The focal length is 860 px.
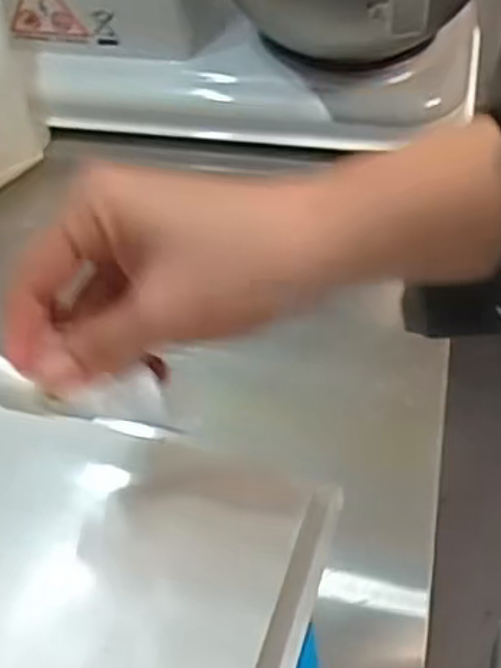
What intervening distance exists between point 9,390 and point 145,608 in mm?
108

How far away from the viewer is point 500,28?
1.471 metres

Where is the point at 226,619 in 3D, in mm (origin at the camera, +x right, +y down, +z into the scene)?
(-10, 111, 327)

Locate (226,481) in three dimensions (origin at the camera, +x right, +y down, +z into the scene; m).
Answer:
(-0.010, 0.063, 0.362)

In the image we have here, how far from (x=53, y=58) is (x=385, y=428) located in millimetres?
406

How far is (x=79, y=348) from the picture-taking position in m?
0.287

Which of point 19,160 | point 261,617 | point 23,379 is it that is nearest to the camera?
point 23,379

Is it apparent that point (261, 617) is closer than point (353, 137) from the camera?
Yes

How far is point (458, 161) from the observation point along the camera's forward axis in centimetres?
27.6

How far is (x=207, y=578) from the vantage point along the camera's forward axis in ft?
1.102

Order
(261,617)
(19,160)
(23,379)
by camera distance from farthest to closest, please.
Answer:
(19,160) > (261,617) > (23,379)

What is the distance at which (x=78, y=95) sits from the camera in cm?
70.7

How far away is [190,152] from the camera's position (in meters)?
0.705

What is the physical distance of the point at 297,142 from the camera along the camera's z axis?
690 mm

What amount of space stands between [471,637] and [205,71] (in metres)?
0.991

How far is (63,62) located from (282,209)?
0.501m

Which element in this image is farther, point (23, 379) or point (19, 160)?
point (19, 160)

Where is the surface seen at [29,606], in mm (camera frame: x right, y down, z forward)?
(-88, 109, 336)

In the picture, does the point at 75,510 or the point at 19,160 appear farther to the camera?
the point at 19,160

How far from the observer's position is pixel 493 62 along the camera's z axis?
1.496 m

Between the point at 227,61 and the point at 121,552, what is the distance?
18.17 inches

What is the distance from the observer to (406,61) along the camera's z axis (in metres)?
0.673

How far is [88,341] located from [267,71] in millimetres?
458
